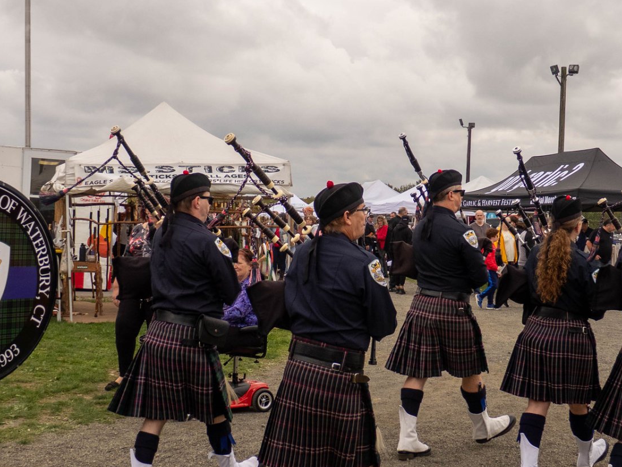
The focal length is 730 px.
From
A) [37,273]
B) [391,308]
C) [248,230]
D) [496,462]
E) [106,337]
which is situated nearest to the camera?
[37,273]

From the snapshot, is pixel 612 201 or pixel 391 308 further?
pixel 612 201

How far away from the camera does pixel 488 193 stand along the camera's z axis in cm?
1521

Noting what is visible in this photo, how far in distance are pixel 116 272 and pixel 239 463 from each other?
1.85 meters

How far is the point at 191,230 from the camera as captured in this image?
3.67 m

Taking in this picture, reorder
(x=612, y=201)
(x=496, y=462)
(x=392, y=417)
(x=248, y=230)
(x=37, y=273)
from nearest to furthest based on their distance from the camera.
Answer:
(x=37, y=273) < (x=496, y=462) < (x=392, y=417) < (x=248, y=230) < (x=612, y=201)

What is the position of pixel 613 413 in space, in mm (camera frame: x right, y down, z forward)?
(1426, 854, 3688)

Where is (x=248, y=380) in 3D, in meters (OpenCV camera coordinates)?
(-0.49, 1.15, 5.76)

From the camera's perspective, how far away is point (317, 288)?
3.07 m

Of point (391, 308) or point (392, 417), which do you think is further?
point (392, 417)

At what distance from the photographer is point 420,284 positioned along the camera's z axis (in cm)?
473

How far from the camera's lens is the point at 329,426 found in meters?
3.05

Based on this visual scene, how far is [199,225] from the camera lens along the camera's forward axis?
147 inches

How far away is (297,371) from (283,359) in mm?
4742

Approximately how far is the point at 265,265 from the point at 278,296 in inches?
369

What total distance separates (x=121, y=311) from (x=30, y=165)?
22.5 ft

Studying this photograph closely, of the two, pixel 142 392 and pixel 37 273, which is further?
pixel 142 392

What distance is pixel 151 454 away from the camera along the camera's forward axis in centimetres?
354

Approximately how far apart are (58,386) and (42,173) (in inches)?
237

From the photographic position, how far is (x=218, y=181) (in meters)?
9.61

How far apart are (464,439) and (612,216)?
3871mm

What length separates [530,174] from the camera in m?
16.0

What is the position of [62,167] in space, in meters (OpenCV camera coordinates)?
(-3.16, -0.84, 9.05)
